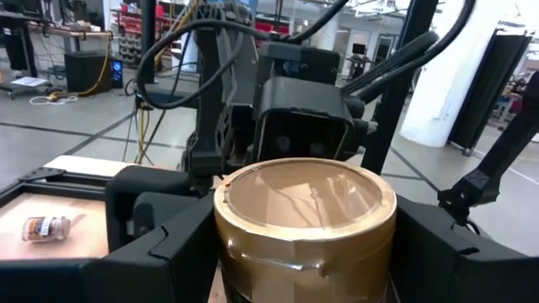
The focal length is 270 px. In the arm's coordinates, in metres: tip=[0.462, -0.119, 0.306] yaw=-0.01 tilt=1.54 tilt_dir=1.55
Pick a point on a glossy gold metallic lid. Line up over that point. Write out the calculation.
Glossy gold metallic lid: at (305, 202)
Going straight down, the gripper lands at: (297, 201)
Offset right in the picture ≈ -0.002 m
Offset up in the picture ≈ -0.021 m
Picture right, in the arm's axes = (cos(yaw), sin(yaw)) = (cos(-0.01), sin(-0.01)) = (1.000, -0.010)
Picture up, in the arm's axes = (-sin(yaw), cos(yaw)) = (0.010, 1.000)
Move = offset right × picture right + offset up × picture up = -0.002 × (1.000, -0.010) + (-0.021) × (0.010, 1.000) = (-0.002, -0.021) m
New position = tip + move = (0.462, -0.119) + (-0.002, -0.021) = (0.460, -0.140) m
Length of the move = √((-0.002)² + (-0.021)²) = 0.021 m
Lined up to begin with (within 0.02 m)? 0.021 ≥ 0.02, so no
